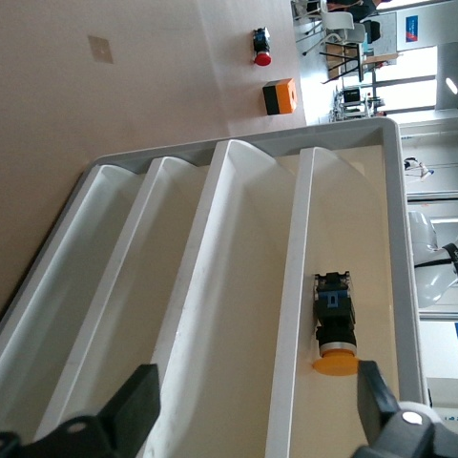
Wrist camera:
end effector lateral offset to the button near (336, 330)	right by 2 inches
the button near (336, 330) distance from lens	10 inches
